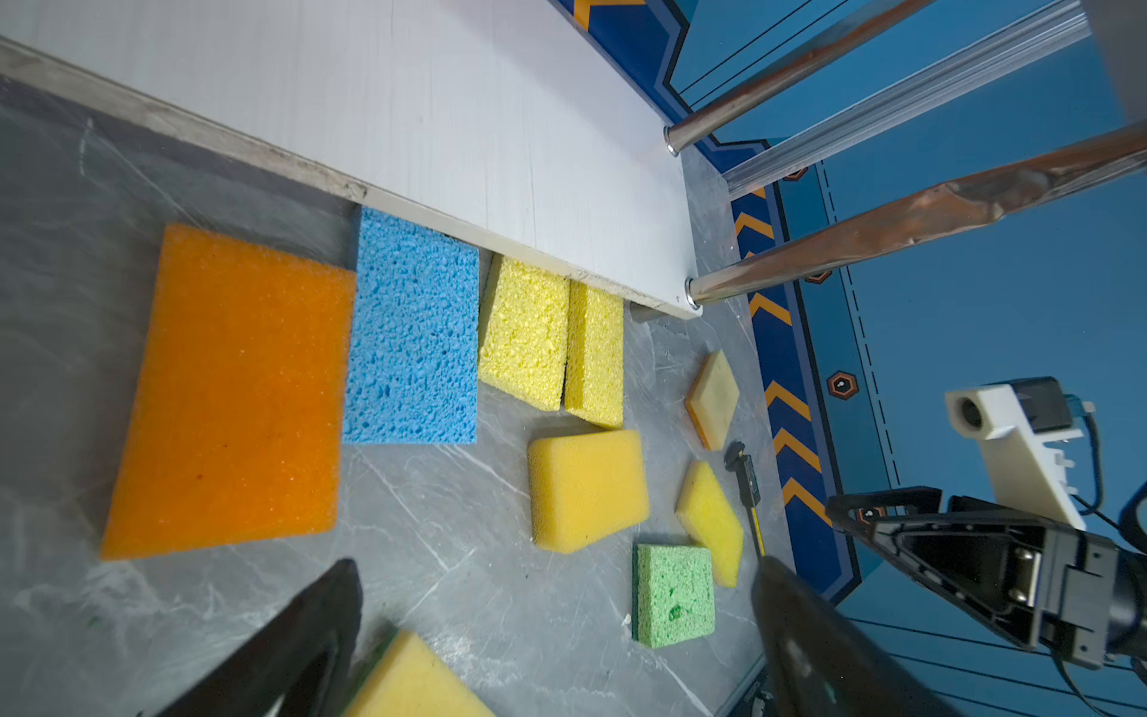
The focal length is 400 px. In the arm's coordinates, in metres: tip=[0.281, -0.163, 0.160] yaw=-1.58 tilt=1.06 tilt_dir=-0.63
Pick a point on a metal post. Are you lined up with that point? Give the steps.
Metal post: at (969, 202)
Where the gripper would land if lowered vertically: (327, 541)
Error right in the picture ≈ 0.269 m
Error up in the picture ≈ 0.186 m
Picture right, in the arm's axes = (cos(yaw), sin(yaw)) = (cos(-1.58), sin(-1.58)) = (-0.009, -1.000)
Picture up, in the arm's axes = (-sin(yaw), cos(yaw)) = (1.000, -0.009)
Move = error right × picture right + error up × picture up = 0.269 × (-0.009, -1.000) + 0.186 × (1.000, -0.009) = (0.184, -0.271) m
Goal = tip + move = (0.281, -0.163) + (0.184, -0.271) = (0.465, -0.434) m
Length of the move = √(0.184² + (-0.271)²) = 0.328 m
Lined up (within 0.02 m)? 0.328 ≥ 0.02, so no
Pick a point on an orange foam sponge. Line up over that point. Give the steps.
Orange foam sponge: at (229, 466)
Where the gripper would land if lowered vertically: (327, 541)
Error right in the picture ≈ -0.046 m
Error up in the picture ≈ 0.030 m
Picture right, in the arm's axes = (cos(yaw), sin(yaw)) = (cos(-1.58), sin(-1.58)) = (-0.009, -1.000)
Picture up, in the arm's axes = (-sin(yaw), cos(yaw)) = (1.000, -0.009)
Move = error right × picture right + error up × picture up = -0.046 × (-0.009, -1.000) + 0.030 × (1.000, -0.009) = (0.030, 0.046) m
Goal = tip + move = (0.281, -0.163) + (0.030, 0.046) = (0.311, -0.117) m
Length of the move = √(0.030² + 0.046²) = 0.055 m
Already lined up (within 0.02 m)? 0.055 ≥ 0.02, so no
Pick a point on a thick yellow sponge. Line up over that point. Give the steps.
Thick yellow sponge: at (587, 471)
Where the gripper would land if lowered vertically: (327, 541)
Error right in the picture ≈ 0.164 m
Error up in the picture ≈ 0.035 m
Picture right, in the arm's axes = (cos(yaw), sin(yaw)) = (cos(-1.58), sin(-1.58)) = (-0.009, -1.000)
Picture up, in the arm's axes = (-sin(yaw), cos(yaw)) = (1.000, -0.009)
Move = error right × picture right + error up × picture up = 0.164 × (-0.009, -1.000) + 0.035 × (1.000, -0.009) = (0.034, -0.164) m
Goal = tip + move = (0.281, -0.163) + (0.034, -0.164) = (0.315, -0.327) m
Length of the move = √(0.034² + (-0.164)²) = 0.167 m
Already lined up (within 0.02 m)? 0.167 ≥ 0.02, so no
